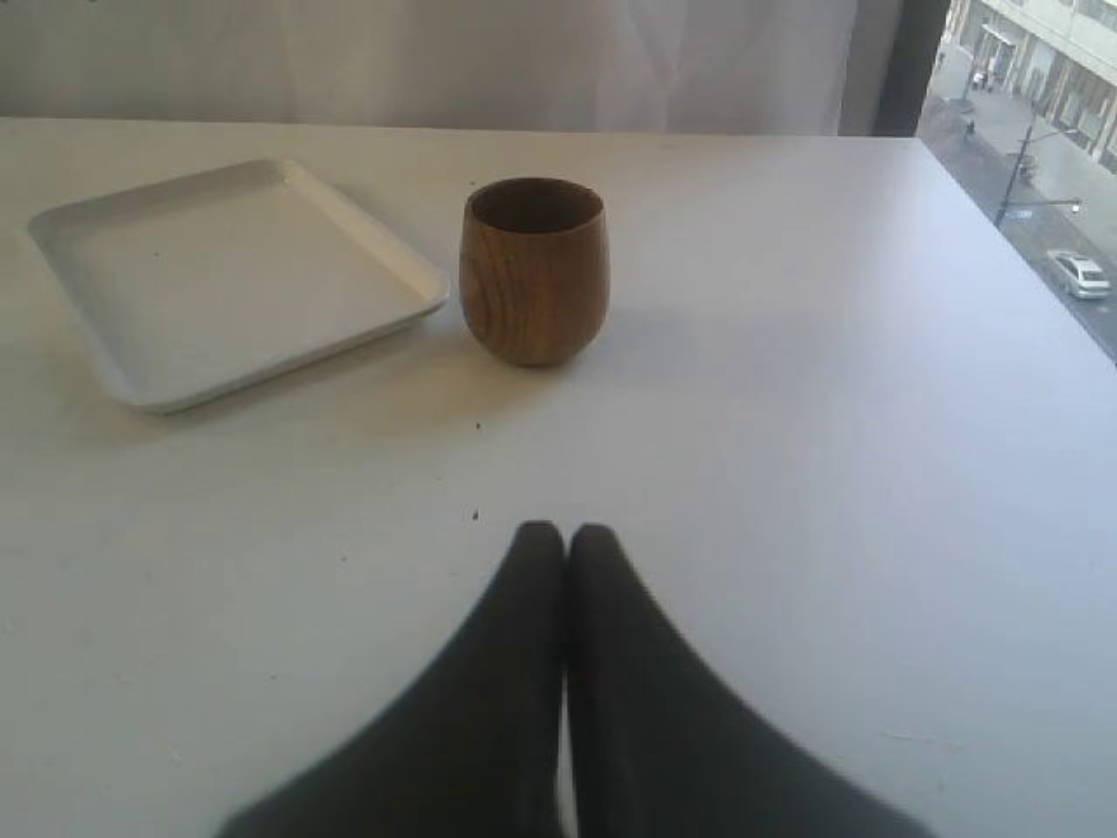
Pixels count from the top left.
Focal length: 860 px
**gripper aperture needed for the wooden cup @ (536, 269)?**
7.7 centimeters

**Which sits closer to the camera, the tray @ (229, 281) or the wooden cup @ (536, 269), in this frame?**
The wooden cup

